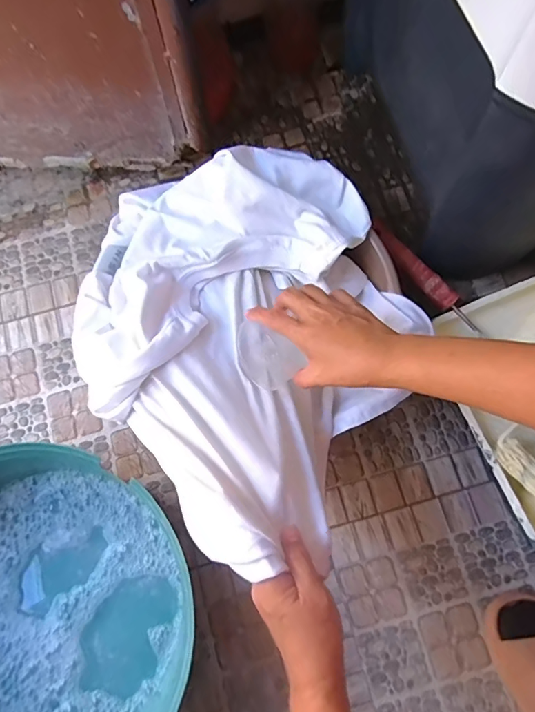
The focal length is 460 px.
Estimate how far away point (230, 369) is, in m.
0.403
